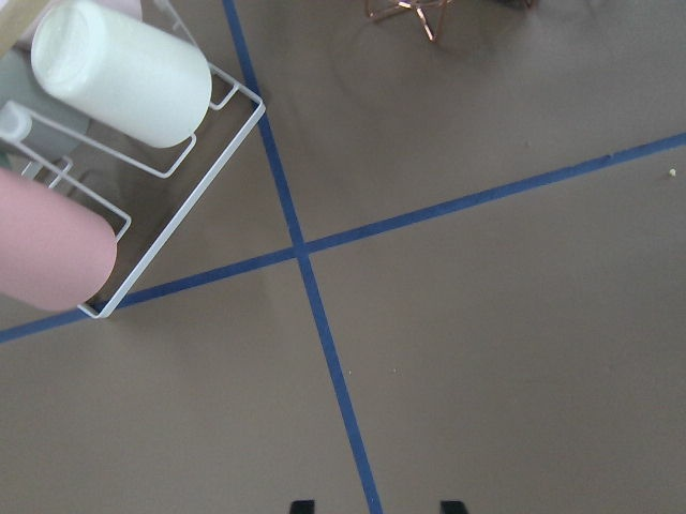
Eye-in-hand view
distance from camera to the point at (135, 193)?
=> 16.9 in or so.
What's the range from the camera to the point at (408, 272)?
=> It's about 16.1 in away.
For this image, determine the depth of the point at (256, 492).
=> 15.5 in, roughly.
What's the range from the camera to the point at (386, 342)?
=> 15.9 in or so.
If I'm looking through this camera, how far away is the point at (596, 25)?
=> It's about 16.7 in away.
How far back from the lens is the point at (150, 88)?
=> It's 12.1 in away.
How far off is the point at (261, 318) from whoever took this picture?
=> Close to 16.2 in.
